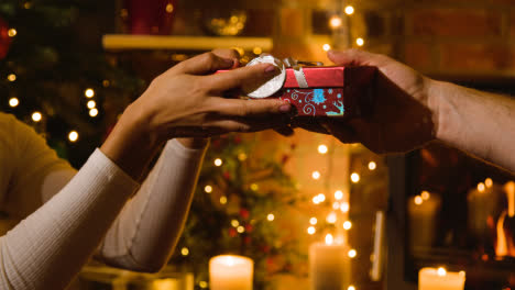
the camera and the wrapped gift box less than 20 inches apart? -> Nope.
What's the z-distance of the point at <20, 154> from the camera, in inches? Roughly is fine. Just the number. -> 47
What's the z-distance of the point at <121, 237> from the camera, in inches? Roughly is fine. Just the number. -> 46
